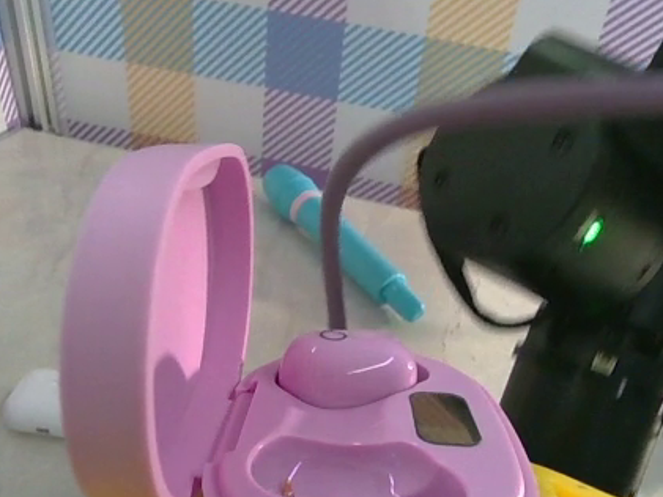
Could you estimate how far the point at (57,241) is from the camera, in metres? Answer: Around 0.561 m
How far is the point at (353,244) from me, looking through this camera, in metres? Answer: Around 0.545 m
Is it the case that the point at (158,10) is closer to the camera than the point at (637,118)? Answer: Nope
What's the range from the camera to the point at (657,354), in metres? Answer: Around 0.201 m
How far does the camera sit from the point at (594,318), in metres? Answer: Around 0.203 m
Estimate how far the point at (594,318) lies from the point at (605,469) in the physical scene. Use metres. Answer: Around 0.051 m
